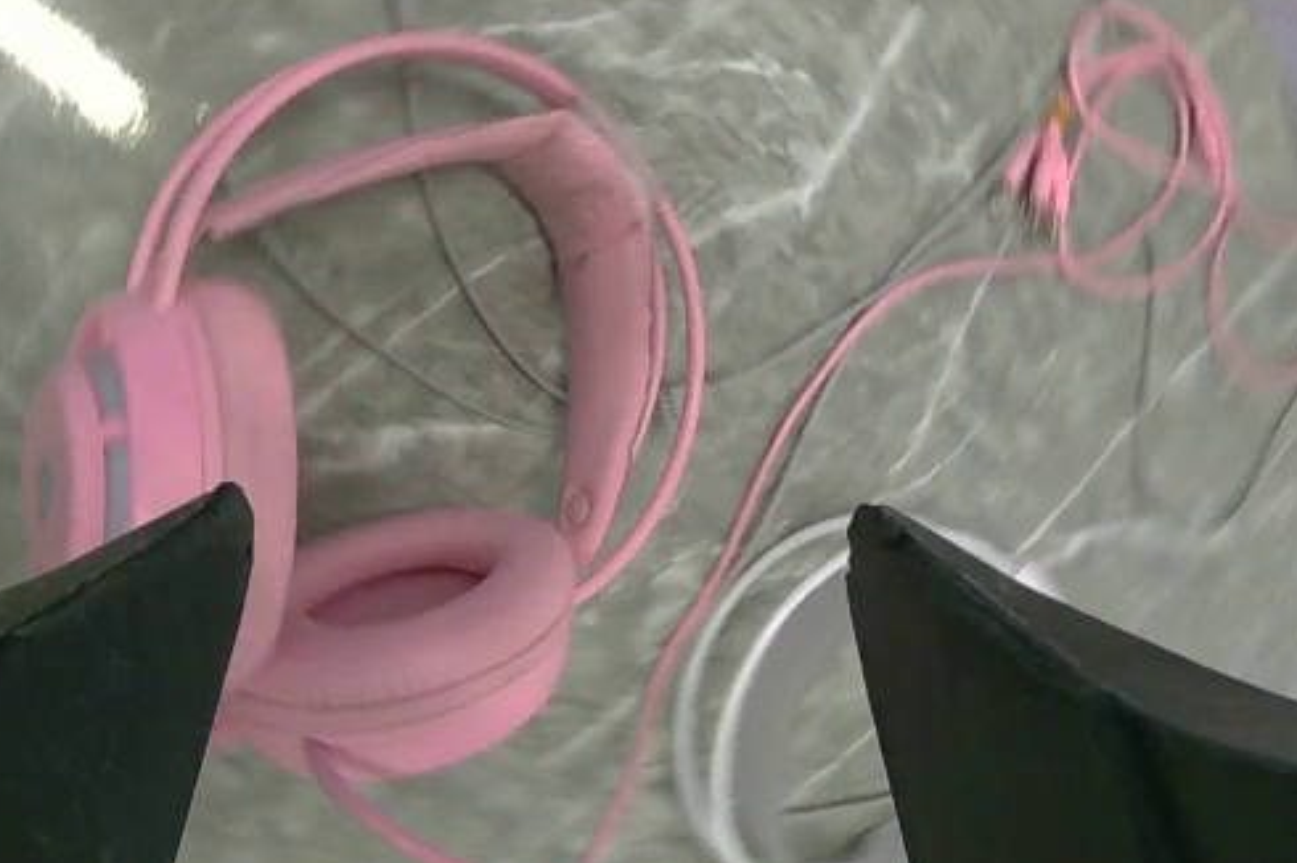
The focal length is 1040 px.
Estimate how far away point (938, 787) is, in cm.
11.2
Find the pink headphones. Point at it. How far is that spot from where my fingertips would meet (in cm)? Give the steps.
Where the fingertips would meet: pixel (548, 522), depth ≈ 14.9 cm
Pink headphones: pixel (401, 641), depth ≈ 26.8 cm
Ahead = object depth - fingertip depth = 26.8 - 14.9 = 11.9 cm
Right of the fingertips ≈ -4.3 cm
Down from the fingertips ≈ 4.5 cm
Straight-line distance = √(ahead² + right² + down²) = √(11.9² + (-4.3)² + 4.5²) = 13.4 cm
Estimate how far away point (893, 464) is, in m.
0.473
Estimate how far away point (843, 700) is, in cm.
48.4
